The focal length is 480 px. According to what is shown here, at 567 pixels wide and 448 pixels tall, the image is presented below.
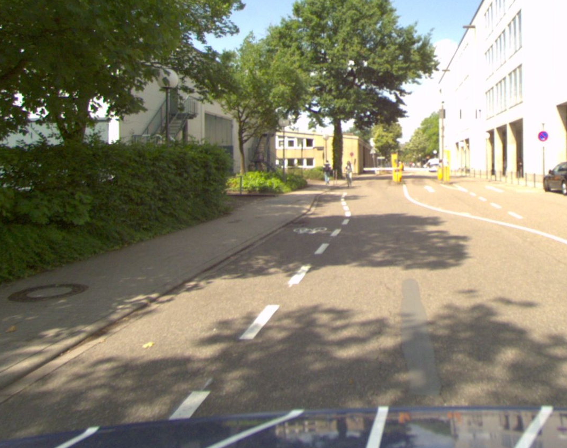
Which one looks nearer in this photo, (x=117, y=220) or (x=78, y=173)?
(x=78, y=173)

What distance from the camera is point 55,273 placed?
323 inches

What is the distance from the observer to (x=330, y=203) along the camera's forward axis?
1972 cm

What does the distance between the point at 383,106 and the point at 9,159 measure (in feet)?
130

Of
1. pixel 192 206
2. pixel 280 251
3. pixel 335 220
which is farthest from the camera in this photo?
pixel 335 220

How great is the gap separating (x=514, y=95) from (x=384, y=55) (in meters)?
11.2

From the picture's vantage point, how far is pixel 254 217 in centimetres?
1486

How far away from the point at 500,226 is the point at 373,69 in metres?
32.3

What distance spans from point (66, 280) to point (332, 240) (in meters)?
4.86

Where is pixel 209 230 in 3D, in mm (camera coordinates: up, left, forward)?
(-119, 1611, 12433)

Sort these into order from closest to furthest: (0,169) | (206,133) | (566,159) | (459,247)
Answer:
(0,169) < (459,247) < (566,159) < (206,133)

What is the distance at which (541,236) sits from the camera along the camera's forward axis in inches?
379

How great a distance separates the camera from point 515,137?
1481 inches

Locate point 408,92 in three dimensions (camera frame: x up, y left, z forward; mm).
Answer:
(11795, -11481, 41565)

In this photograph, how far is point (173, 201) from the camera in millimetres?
11719

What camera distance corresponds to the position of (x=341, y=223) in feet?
43.8

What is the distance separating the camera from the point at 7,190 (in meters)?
7.64

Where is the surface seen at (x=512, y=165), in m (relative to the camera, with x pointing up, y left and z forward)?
(4.80, -19.62, 38.00)

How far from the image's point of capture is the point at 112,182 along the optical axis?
9551 mm

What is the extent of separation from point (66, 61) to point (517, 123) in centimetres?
3881

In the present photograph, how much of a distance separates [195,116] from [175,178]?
17.0 metres

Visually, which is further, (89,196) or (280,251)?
(280,251)

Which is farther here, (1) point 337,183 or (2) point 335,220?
(1) point 337,183
